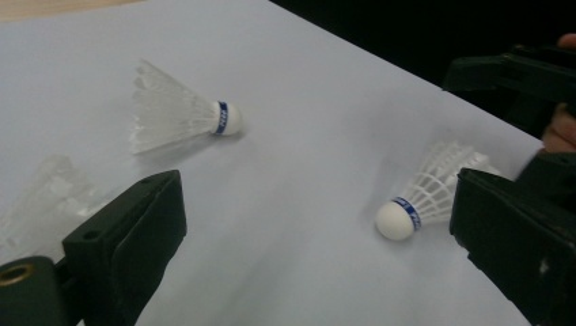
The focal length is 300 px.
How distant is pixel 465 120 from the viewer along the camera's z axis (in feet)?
1.126

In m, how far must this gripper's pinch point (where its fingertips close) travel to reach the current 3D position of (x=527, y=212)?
0.065

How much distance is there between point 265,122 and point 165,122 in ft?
0.305

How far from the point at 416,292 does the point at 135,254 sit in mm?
179

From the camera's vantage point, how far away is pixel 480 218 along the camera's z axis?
0.264ft

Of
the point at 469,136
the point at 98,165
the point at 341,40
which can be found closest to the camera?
the point at 98,165

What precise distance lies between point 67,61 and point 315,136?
0.760 ft

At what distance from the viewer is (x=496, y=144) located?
322 mm

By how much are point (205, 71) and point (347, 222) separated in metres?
0.203

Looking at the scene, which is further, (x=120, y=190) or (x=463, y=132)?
(x=463, y=132)

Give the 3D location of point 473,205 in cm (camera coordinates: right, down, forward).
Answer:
(5.2, 1.2, 8.3)

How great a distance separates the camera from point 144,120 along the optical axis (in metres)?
0.184

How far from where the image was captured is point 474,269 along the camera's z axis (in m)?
0.208

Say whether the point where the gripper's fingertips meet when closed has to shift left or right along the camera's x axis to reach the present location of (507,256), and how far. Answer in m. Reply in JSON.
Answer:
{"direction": "right", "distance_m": 0.044}

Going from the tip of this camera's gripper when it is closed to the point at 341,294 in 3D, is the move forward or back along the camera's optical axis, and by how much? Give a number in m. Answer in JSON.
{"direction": "forward", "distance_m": 0.062}

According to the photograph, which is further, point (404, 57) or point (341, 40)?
point (404, 57)

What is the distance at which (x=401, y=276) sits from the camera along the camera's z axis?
192 mm

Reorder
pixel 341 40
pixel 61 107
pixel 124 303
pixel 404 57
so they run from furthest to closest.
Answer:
pixel 404 57 → pixel 341 40 → pixel 61 107 → pixel 124 303

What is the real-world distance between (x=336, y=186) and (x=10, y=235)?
18.9cm

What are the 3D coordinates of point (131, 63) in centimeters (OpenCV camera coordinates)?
(-15.0, -9.6, 27.9)

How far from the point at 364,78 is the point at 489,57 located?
15.5 cm

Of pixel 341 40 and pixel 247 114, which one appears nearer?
pixel 247 114

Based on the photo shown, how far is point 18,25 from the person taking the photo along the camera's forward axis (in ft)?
0.917

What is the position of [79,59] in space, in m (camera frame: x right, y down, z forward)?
(-0.190, -0.095, 0.266)

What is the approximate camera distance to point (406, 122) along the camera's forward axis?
31.2 cm

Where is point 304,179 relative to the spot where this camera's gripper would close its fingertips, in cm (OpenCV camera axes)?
(0.3, 0.5, 11.4)

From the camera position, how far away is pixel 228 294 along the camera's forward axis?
16.2 centimetres
